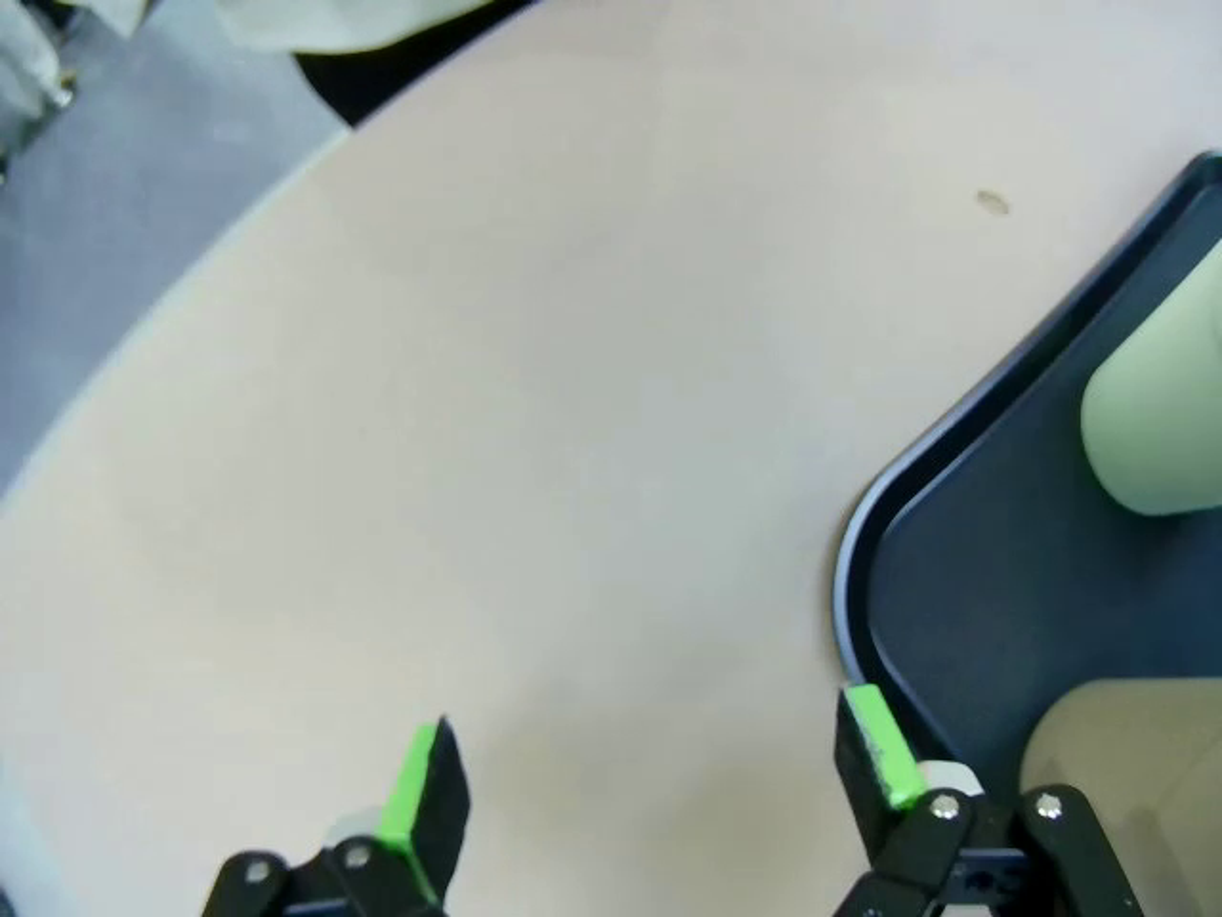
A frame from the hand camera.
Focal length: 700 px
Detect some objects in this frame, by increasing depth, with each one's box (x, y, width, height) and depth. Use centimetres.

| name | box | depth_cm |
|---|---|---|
| light green cup | [1081, 243, 141, 273] | 16.8 |
| black tray | [832, 153, 390, 646] | 22.0 |

